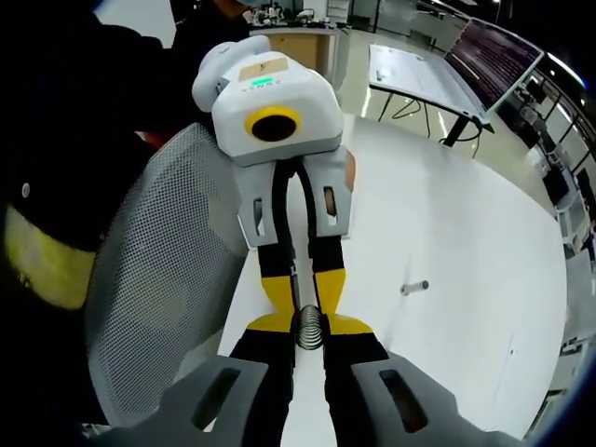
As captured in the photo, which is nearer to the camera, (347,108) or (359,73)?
(347,108)

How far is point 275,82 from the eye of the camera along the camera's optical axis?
0.070 metres

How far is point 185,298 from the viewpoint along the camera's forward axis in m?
0.211

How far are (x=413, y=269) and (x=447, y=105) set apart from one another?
0.305m

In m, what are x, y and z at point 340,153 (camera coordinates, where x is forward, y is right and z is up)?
(0.130, 0.024, 0.052)

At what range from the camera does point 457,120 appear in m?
0.403

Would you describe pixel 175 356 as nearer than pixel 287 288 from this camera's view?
No

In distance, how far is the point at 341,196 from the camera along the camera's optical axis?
13.0 cm

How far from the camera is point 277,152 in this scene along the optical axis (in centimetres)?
11.9

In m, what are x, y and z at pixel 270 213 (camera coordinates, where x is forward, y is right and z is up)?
(0.132, -0.024, 0.009)

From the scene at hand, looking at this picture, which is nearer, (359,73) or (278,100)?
(278,100)

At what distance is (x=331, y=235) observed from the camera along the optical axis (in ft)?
0.425

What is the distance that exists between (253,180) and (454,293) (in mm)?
335

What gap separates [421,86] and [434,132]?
5.702 ft

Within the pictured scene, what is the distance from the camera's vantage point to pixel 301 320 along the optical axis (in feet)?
0.369

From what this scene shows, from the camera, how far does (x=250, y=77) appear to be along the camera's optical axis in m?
0.072

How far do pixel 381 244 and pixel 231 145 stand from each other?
0.249 meters
